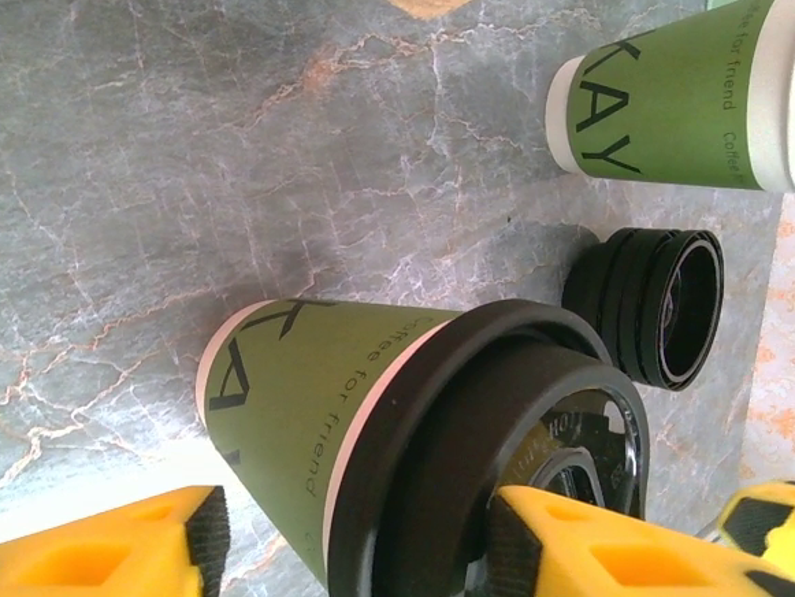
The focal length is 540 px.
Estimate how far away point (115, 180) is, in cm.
16.0
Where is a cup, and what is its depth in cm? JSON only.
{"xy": [367, 422], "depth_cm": 9.8}
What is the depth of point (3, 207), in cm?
14.4
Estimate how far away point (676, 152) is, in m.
0.233
